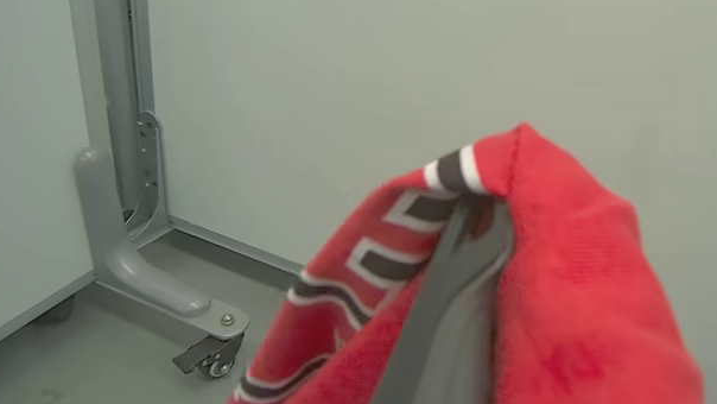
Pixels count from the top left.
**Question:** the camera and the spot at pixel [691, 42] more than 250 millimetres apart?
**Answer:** Yes

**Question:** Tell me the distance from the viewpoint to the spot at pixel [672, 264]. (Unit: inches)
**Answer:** Around 23.2 inches

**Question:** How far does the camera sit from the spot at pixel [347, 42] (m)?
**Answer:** Around 0.667 metres

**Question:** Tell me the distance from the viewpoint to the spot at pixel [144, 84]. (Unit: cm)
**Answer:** Around 84.7 centimetres

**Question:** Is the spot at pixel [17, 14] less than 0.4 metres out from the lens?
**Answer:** No

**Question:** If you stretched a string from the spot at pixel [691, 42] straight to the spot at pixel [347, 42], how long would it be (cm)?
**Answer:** Around 37.4 centimetres

